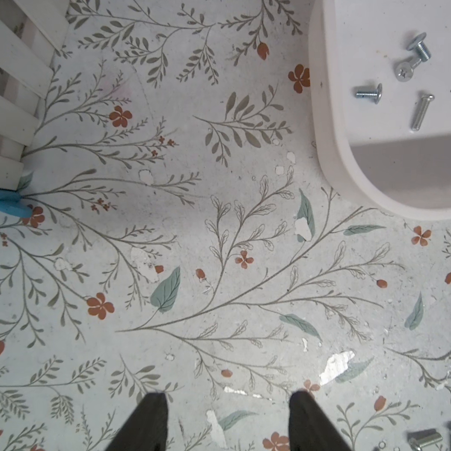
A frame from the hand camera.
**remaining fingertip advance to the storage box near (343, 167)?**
The fingertips would come level with the storage box near (343, 167) after a forward move of 3.2 inches.

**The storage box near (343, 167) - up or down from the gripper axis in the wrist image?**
For the jaws to point directly at the storage box near (343, 167), the camera frame direction is up.

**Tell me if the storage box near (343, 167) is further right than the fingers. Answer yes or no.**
Yes.

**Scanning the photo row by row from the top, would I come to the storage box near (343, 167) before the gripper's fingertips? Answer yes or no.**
Yes.

